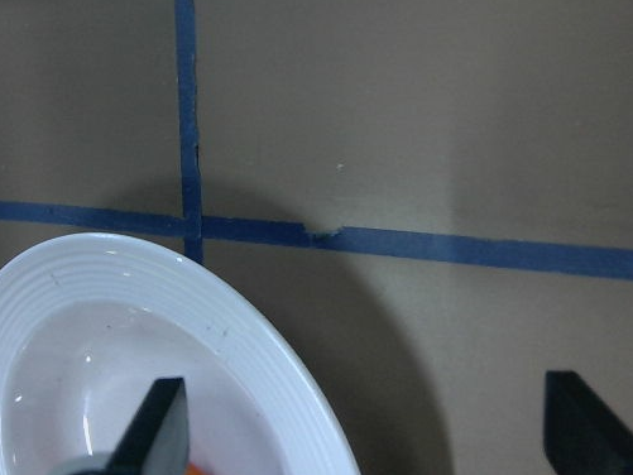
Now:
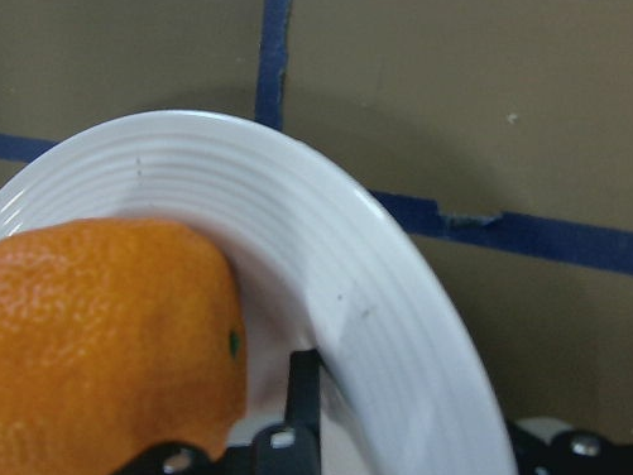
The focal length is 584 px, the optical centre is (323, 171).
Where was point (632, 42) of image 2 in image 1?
[400, 115]
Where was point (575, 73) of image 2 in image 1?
[372, 136]
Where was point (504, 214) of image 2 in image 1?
[344, 228]
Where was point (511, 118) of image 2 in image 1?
[339, 166]
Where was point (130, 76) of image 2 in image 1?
[91, 152]
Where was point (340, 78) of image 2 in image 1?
[234, 147]
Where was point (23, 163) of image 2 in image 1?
[15, 222]
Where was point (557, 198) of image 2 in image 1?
[372, 215]
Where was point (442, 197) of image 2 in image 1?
[306, 221]
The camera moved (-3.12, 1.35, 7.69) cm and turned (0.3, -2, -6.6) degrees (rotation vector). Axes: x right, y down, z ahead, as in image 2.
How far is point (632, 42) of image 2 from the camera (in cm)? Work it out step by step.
In image 1: (400, 115)
Lens distortion: small
With the camera's turn undone = (400, 115) rotated by (-0.3, 2, 6.6) degrees = (427, 128)
Disparity in x = 427 − 632 = -205 px
Pixels from centre = 427 − 323 = 104 px
Depth = (focal length × move right − pixels from centre × move ahead) / disparity = (584 × (-3.12) − 104 × 7.69) / (-205) = (-1822.08 − 799.76) / (-205) = -2621.84 / (-205) = 12.8 cm
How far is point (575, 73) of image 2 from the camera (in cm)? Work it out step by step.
In image 1: (372, 136)
Lens distortion: small
With the camera's turn undone = (372, 136) rotated by (-0.3, 2, 6.6) degrees = (396, 146)
Disparity in x = 396 − 575 = -179 px
Pixels from centre = 396 − 323 = 73 px
Depth = (focal length × move right − pixels from centre × move ahead) / disparity = (584 × (-3.12) − 73 × 7.69) / (-179) = (-1822.08 − 561.37) / (-179) = -2383.45 / (-179) = 13.3 cm
